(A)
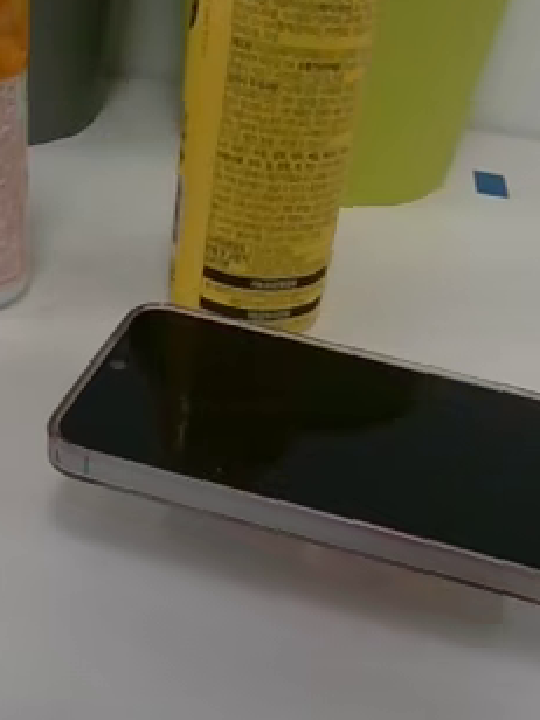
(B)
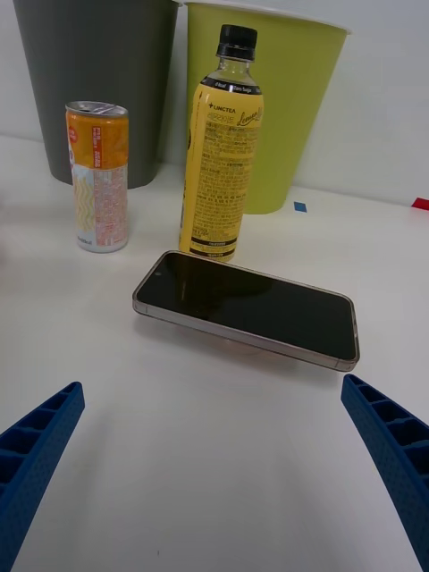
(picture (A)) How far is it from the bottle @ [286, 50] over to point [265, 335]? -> Approx. 9.2 cm
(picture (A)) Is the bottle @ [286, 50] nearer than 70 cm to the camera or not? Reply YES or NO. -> YES
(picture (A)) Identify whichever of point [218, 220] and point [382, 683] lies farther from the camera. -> Point [218, 220]
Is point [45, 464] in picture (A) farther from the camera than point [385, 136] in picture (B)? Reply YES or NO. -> NO
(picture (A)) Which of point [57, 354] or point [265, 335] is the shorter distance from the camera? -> Point [265, 335]
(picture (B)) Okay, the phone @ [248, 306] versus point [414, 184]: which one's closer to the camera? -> The phone @ [248, 306]
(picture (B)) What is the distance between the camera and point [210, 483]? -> Approx. 19.0 cm
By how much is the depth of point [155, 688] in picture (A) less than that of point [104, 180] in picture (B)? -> 9.7 cm
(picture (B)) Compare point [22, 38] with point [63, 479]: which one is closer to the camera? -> Point [63, 479]
